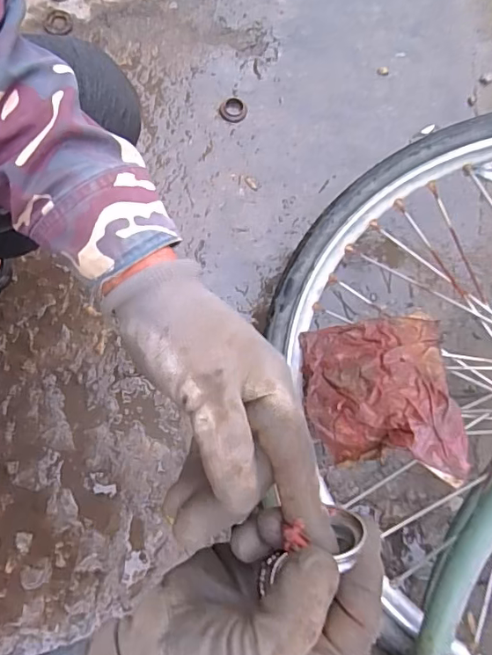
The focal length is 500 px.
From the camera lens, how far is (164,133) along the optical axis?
703mm

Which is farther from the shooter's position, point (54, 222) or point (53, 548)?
point (53, 548)

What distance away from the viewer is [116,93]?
1.156ft

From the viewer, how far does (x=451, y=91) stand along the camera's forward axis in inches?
30.26

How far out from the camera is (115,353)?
2.135ft

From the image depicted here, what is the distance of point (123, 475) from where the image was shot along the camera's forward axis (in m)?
0.633

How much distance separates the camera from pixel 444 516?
677mm

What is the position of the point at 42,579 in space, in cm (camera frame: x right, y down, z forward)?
(-24.3, 28.2, 60.1)

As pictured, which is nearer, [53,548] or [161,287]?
[161,287]

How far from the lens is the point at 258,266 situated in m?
0.693

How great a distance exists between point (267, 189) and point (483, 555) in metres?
0.478

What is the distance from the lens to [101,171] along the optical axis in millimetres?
273

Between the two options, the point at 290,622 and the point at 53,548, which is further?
the point at 53,548

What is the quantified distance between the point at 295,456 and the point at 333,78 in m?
0.666

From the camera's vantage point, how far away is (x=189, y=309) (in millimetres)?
267

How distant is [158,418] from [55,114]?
44.9 centimetres

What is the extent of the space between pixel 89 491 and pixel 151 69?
608 mm

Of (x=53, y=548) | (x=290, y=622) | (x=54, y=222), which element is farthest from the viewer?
(x=53, y=548)

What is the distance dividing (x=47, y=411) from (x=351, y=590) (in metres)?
0.455

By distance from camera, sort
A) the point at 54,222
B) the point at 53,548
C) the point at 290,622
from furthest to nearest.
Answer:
1. the point at 53,548
2. the point at 54,222
3. the point at 290,622

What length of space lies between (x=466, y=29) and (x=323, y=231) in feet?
1.552

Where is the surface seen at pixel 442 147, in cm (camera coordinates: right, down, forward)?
(20.4, -20.3, 55.7)

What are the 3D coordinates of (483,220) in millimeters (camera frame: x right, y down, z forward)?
(318, -162, 742)
